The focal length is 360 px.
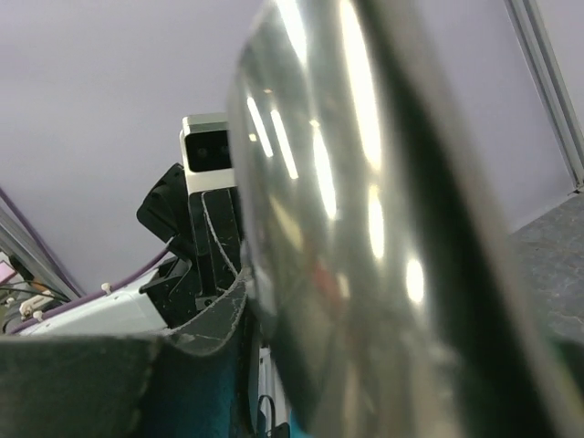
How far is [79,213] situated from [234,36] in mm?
448

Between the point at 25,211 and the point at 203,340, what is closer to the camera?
the point at 203,340

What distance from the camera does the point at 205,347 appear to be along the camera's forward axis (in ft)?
0.218

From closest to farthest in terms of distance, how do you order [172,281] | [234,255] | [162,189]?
[234,255] → [162,189] → [172,281]

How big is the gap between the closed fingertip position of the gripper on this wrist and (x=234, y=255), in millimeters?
117

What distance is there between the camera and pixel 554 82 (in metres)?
0.656

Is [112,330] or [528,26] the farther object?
[528,26]

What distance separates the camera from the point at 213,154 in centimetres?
28.4

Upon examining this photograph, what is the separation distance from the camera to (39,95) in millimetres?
626

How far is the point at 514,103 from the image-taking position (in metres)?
0.685

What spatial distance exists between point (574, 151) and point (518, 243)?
0.235 metres

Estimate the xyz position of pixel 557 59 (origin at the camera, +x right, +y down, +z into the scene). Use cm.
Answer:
(48.3, -29.0, 63.9)

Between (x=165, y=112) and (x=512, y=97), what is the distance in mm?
657

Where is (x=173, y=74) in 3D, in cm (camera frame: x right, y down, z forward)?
(-20.7, -25.8, 62.8)

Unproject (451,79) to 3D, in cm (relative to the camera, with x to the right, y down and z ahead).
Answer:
(30.2, -26.3, 66.4)

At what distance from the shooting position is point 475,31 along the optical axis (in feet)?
2.094

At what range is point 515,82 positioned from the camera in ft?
2.202

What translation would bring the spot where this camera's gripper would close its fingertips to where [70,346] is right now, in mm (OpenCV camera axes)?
(-19, -9, -116)

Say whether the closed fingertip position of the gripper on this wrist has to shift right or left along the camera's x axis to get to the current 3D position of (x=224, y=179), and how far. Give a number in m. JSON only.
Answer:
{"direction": "left", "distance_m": 0.051}

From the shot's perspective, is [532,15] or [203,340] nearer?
[203,340]

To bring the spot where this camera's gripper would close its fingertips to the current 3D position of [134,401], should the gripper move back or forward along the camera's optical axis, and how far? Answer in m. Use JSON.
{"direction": "back", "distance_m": 0.114}

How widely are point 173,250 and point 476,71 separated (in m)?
0.634

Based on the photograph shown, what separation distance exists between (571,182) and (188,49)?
31.89 inches

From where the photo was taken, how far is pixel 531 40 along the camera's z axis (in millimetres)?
632

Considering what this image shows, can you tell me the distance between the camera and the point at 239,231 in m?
0.269

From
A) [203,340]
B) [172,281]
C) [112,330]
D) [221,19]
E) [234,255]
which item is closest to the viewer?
[203,340]

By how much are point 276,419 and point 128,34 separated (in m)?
0.722
